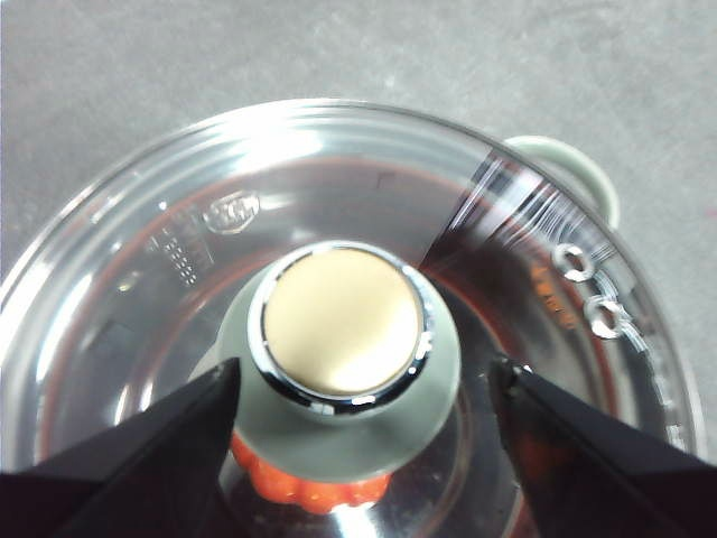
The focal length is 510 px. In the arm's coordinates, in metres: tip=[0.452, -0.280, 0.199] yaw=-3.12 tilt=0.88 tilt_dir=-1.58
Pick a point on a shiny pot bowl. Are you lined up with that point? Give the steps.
Shiny pot bowl: at (118, 297)
Where the gripper would land, going straight down: (366, 372)
Error right in the picture ≈ -0.100 m
Error up in the picture ≈ 0.052 m
Picture right, in the arm's axes = (cos(yaw), sin(yaw)) = (cos(-3.12), sin(-3.12)) = (-1.000, -0.022)
Picture up, in the arm's axes = (-sin(yaw), cos(yaw)) = (0.022, -1.000)
Move = error right · picture right + error up · picture up = -0.100 · (-1.000, -0.022) + 0.052 · (0.022, -1.000) = (0.101, -0.050) m
New position = tip + move = (0.452, -0.280) + (0.101, -0.050) = (0.553, -0.330) m
Length of the move = √(0.101² + (-0.050)²) = 0.113 m
Lined up (within 0.02 m)? 0.113 ≥ 0.02, so no
